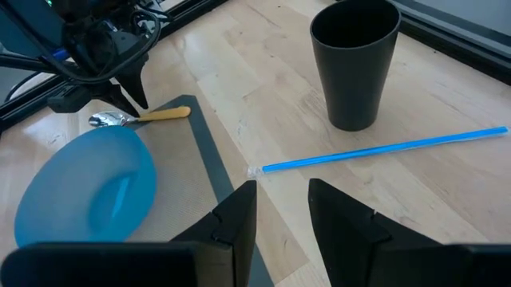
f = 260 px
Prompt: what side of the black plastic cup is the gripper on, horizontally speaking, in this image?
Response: Left

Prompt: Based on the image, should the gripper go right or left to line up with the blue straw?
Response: Right

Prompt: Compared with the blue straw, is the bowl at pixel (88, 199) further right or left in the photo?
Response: Left

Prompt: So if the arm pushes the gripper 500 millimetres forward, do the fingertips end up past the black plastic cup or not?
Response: Yes

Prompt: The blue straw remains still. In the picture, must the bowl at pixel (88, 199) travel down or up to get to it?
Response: Up

